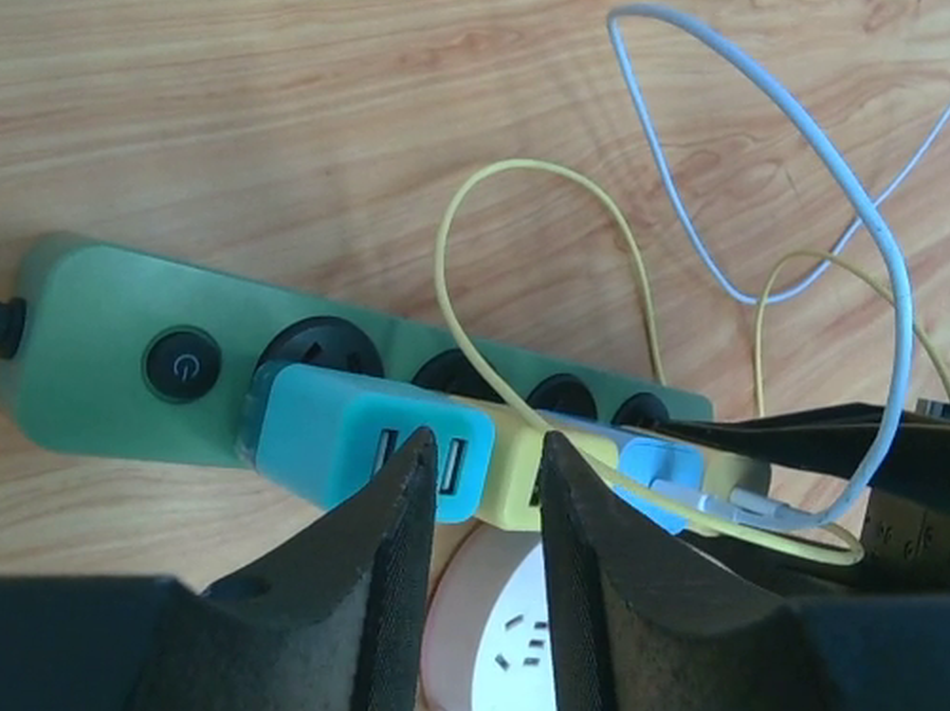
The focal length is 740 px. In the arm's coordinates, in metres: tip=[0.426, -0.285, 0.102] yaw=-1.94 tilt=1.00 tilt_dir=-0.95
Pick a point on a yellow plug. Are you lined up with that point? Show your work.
Yellow plug: pixel (511, 503)
Where the gripper would land if lowered straight down: (458, 446)
Error right in the image ≈ 0.018 m
Error up in the image ≈ -0.017 m
Image right, in the arm's axes = (cos(yaw), sin(yaw)) = (cos(-1.94), sin(-1.94)) = (-0.361, -0.933)
Image up, in the arm's axes = (-sin(yaw), cos(yaw)) = (0.933, -0.361)
Move = error right × image right + error up × image up = 0.018 × (-0.361, -0.933) + (-0.017) × (0.933, -0.361) = (-0.022, -0.011) m
New position = tip + move = (0.426, -0.285) + (-0.022, -0.011) = (0.404, -0.296) m
Length of the move = √((-0.022)² + (-0.011)²) = 0.025 m
Lined up (within 0.02 m)? 0.025 ≥ 0.02, so no
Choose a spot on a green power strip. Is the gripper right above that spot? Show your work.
Green power strip: pixel (76, 389)
Where the gripper would land if lowered straight down: (458, 446)
Error right in the image ≈ -0.063 m
Error up in the image ≈ 0.012 m
Image right, in the arm's axes = (cos(yaw), sin(yaw)) = (cos(-1.94), sin(-1.94)) = (-0.361, -0.933)
Image up, in the arm's axes = (-sin(yaw), cos(yaw)) = (0.933, -0.361)
Move = error right × image right + error up × image up = -0.063 × (-0.361, -0.933) + 0.012 × (0.933, -0.361) = (0.034, 0.054) m
New position = tip + move = (0.426, -0.285) + (0.034, 0.054) = (0.460, -0.231) m
Length of the move = √(0.034² + 0.054²) = 0.064 m
Lined up (within 0.02 m)? 0.064 ≥ 0.02, so no
